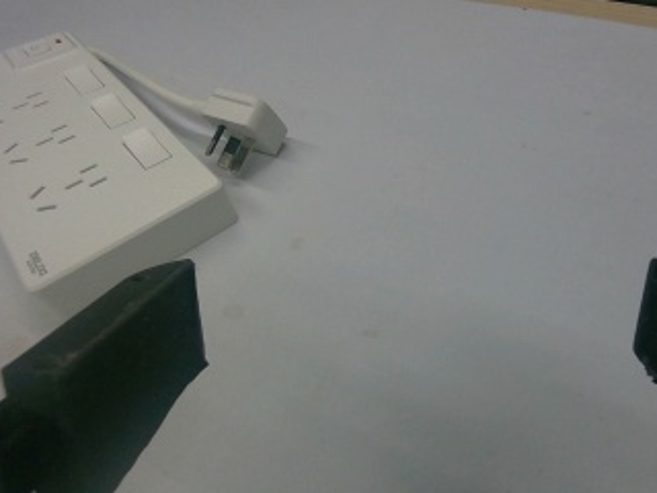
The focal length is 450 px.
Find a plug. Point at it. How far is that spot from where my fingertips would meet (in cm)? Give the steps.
Where the fingertips would meet: pixel (410, 272), depth ≈ 11.2 cm
Plug: pixel (243, 118), depth ≈ 22.4 cm
Forward = object depth - fingertip depth = 22.4 - 11.2 = 11.2 cm
Right of the fingertips ≈ -7.5 cm
Down from the fingertips ≈ -7.1 cm
Total distance = √(forward² + right² + down²) = √(11.2² + (-7.5)² + (-7.1)²) = 15.2 cm
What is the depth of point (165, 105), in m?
0.289
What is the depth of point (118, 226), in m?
0.189
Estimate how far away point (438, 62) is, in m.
0.317
